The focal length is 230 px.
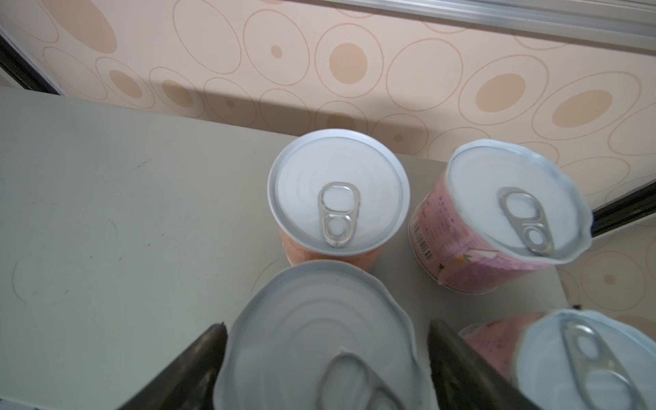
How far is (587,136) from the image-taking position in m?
0.35

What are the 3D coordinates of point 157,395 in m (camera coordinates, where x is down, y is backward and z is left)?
(0.048, -0.061, 0.045)

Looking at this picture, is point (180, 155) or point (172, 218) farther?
point (180, 155)

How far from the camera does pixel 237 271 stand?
0.16 metres

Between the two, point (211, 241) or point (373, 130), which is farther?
point (373, 130)

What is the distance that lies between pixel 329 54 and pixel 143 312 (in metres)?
0.35

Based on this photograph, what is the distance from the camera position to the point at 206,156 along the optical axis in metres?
0.20

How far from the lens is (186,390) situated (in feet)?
0.23

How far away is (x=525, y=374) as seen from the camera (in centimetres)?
8.4

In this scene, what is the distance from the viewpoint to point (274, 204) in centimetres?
11.5

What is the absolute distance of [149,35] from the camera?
1.228 ft

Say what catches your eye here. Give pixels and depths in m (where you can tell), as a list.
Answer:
- large light-grey metal box counter [106,213]: 0.173 m
- orange-labelled can [337,198]: 0.120 m
- short silver-lidded can [319,337]

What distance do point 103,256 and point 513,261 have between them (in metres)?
0.25

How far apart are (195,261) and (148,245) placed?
0.122 feet

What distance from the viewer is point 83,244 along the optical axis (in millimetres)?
161

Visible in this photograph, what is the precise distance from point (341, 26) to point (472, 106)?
0.732ft

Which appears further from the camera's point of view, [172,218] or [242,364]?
[172,218]

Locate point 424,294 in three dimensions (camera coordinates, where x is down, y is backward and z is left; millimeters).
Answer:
(58, -156, -66)
